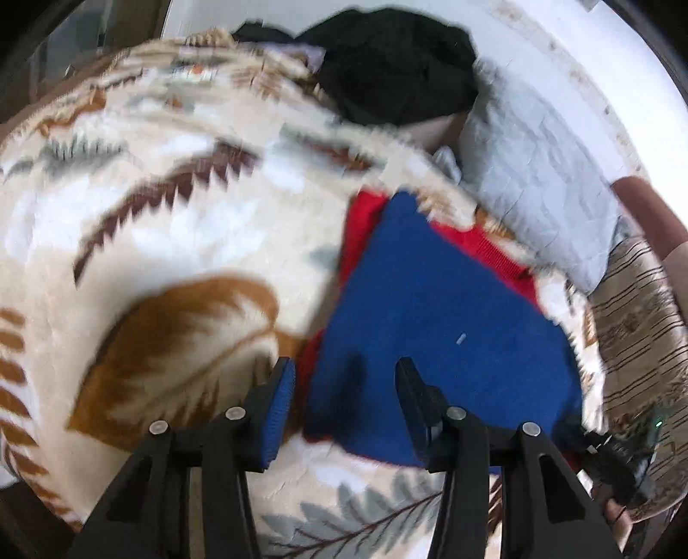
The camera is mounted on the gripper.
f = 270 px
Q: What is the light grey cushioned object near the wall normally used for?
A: Supporting the head while resting
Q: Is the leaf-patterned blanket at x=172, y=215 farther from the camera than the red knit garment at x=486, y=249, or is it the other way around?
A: the red knit garment
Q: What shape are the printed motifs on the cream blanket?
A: Leaf and fern shapes
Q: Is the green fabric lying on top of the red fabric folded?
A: The fabric lying on top of the red fabric is blue, not green.
